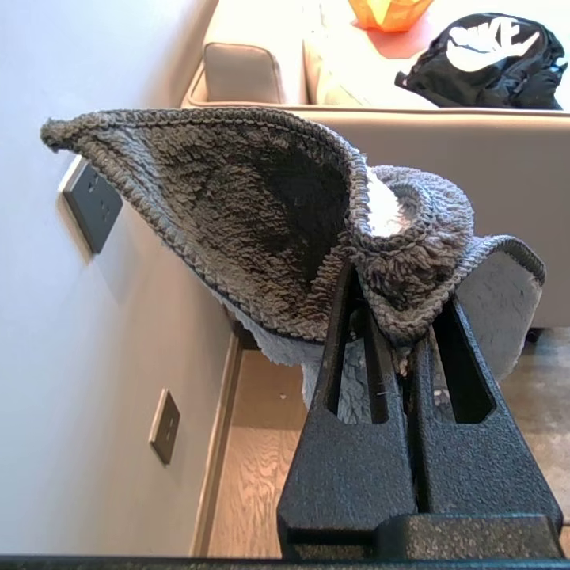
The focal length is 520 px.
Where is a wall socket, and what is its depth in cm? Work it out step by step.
Position in the image: (90, 195)
Endpoints: (74, 161), (109, 232)
Apparent size = sqrt((109 - 74)**2 + (232 - 161)**2) = 79 px
True size ~ 8.2 cm
Depth = focal length * true size / apparent size = 520 * 8.2 / 79 = 54.0 cm
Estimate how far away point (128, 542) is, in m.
0.650
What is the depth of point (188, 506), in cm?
91.1
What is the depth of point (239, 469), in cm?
109.8
